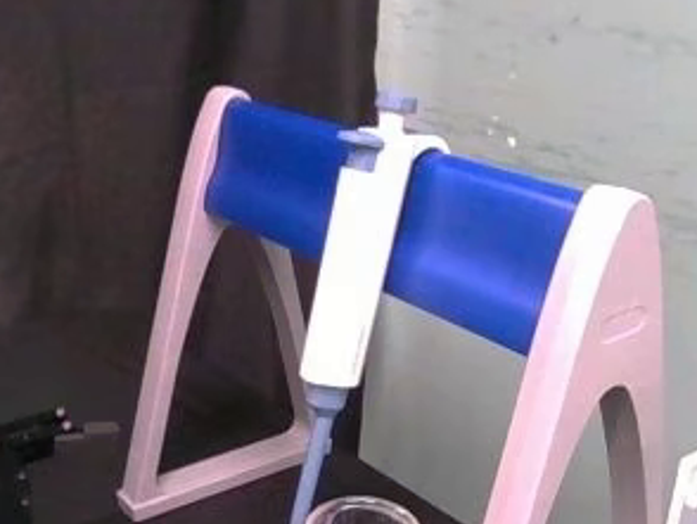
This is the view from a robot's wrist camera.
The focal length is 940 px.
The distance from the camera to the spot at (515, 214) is 39.6 centimeters.
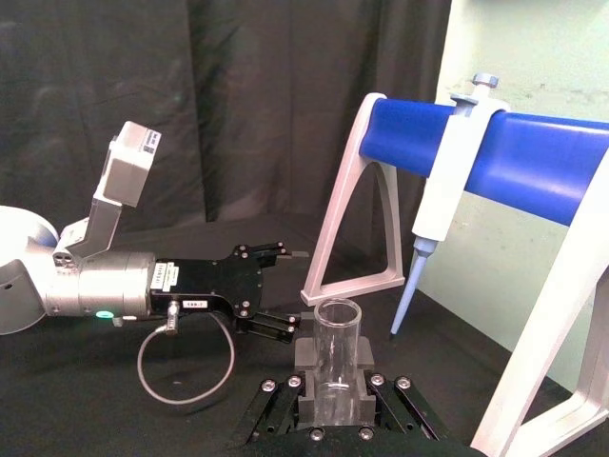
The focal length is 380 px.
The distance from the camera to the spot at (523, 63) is 65.5 centimeters.
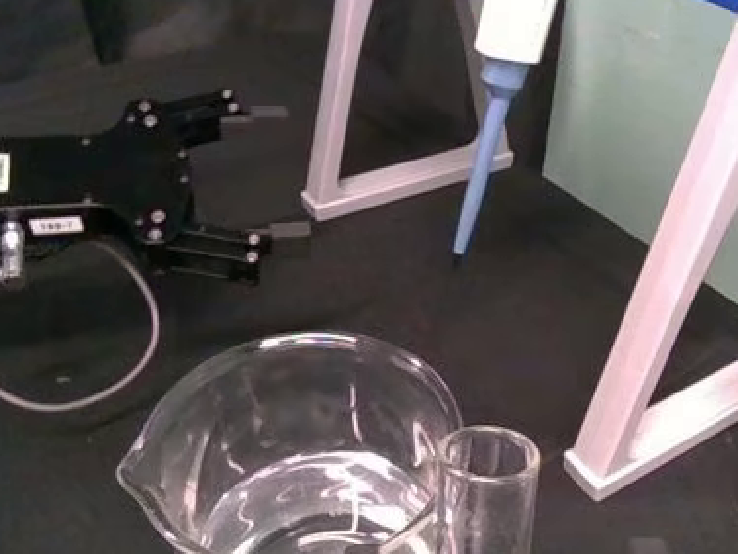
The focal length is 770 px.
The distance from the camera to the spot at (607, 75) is 87.7 centimeters.
